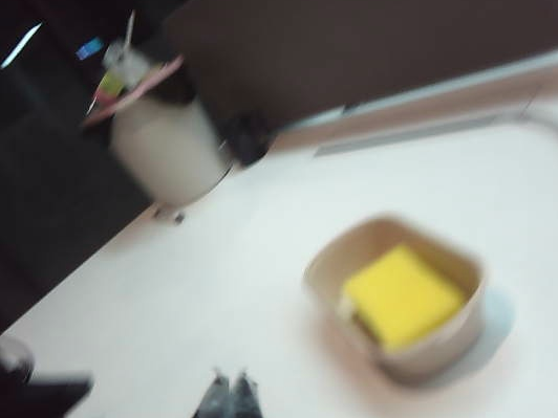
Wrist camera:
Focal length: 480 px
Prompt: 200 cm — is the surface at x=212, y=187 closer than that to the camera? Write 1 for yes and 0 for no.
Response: 1

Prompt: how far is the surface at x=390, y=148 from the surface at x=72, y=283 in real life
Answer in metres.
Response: About 0.76 m

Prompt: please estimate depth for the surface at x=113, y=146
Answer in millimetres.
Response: About 1017 mm

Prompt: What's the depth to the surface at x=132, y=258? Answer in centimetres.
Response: About 96 cm

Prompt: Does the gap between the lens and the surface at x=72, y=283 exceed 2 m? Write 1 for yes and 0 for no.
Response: 0

